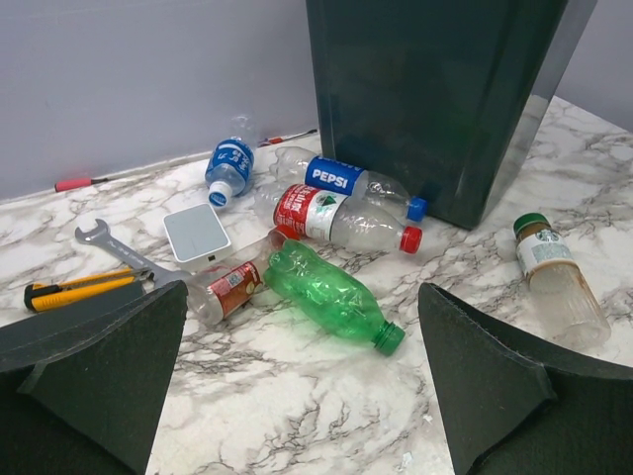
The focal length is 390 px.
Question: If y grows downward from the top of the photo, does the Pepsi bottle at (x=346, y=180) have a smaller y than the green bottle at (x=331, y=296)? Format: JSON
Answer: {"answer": "yes"}

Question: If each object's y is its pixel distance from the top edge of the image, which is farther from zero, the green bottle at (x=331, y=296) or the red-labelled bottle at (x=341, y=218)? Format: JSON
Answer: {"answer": "the green bottle"}

